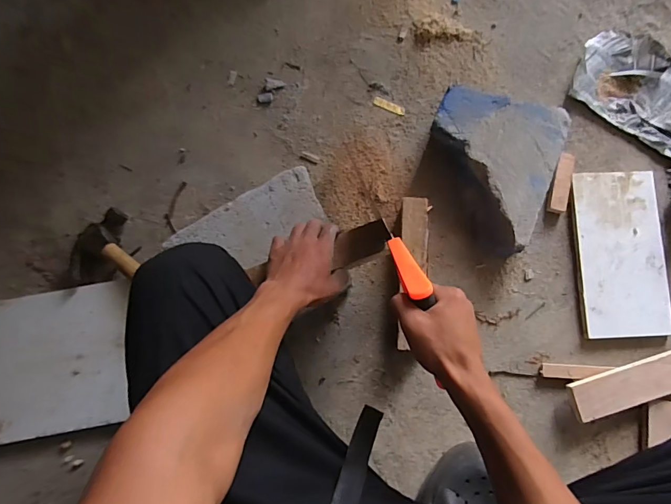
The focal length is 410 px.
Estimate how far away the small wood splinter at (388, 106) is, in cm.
71.5
